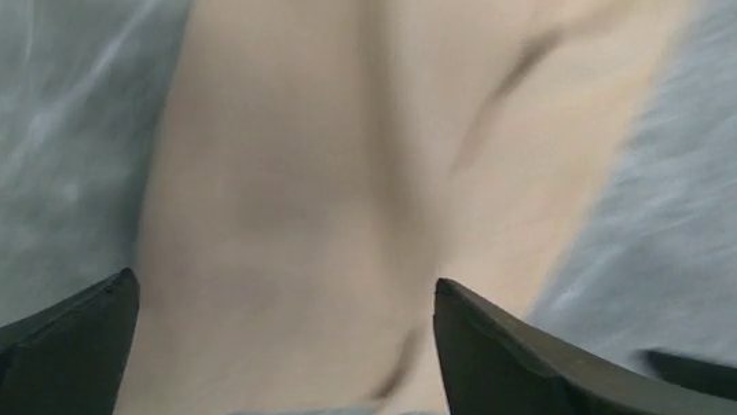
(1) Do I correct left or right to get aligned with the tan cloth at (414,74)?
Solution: right
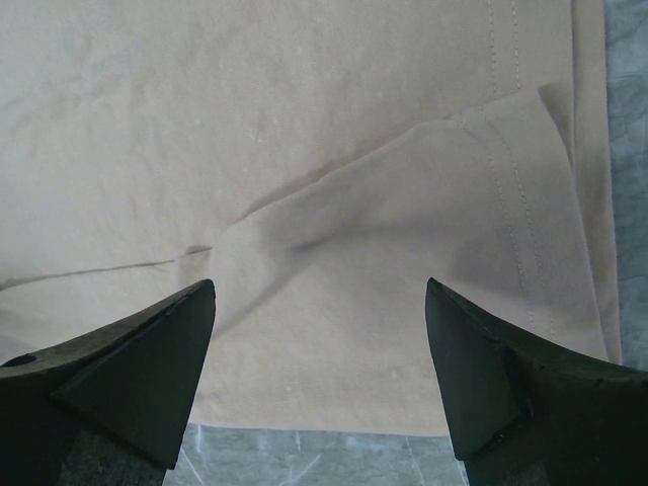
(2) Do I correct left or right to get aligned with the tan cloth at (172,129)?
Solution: left
